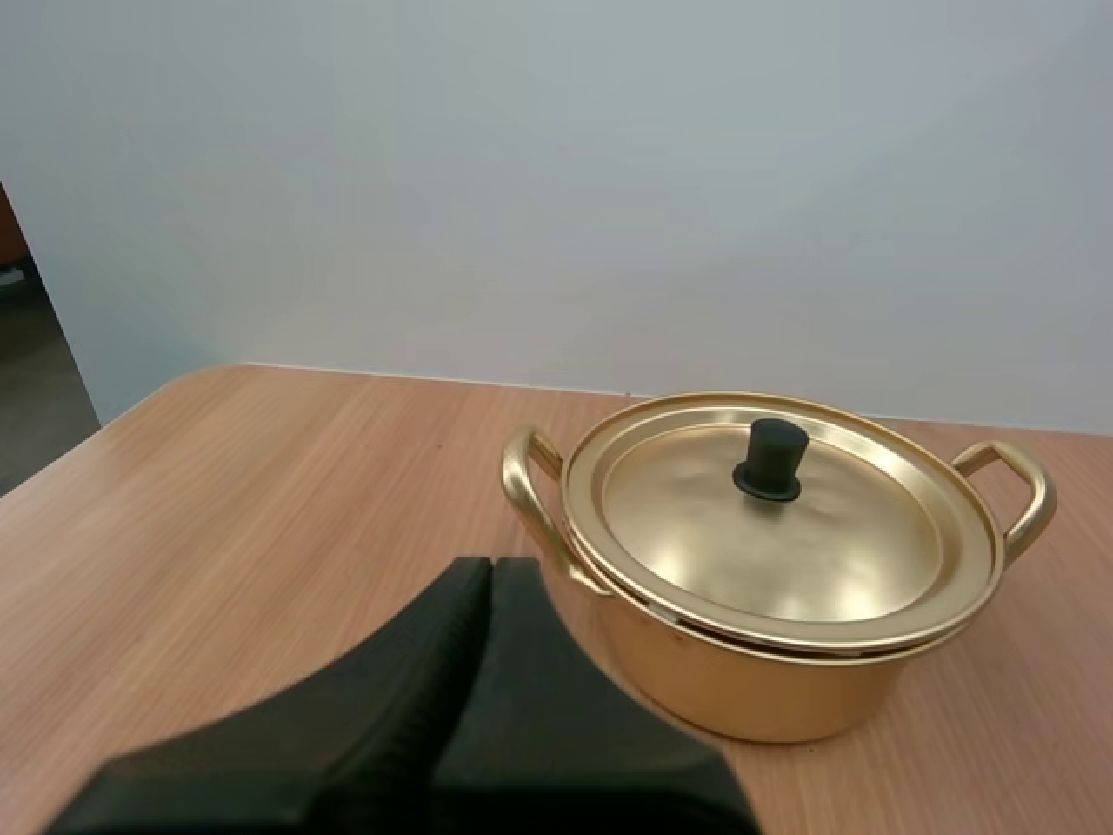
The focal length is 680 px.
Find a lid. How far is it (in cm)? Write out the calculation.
Position in the image: (762, 517)
Edge pixels: (563, 484), (1002, 560)
Span in pixels = sqrt((1002 - 563)^2 + (560 - 484)^2) = 446 px
Physical span: about 16.4 cm
Distance from the camera = focal length * physical span / span in pixels = 680 * 16.4 / 446 = 25.0 cm
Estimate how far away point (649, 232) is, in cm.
44.7
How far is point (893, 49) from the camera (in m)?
0.38
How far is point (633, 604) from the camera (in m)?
0.23
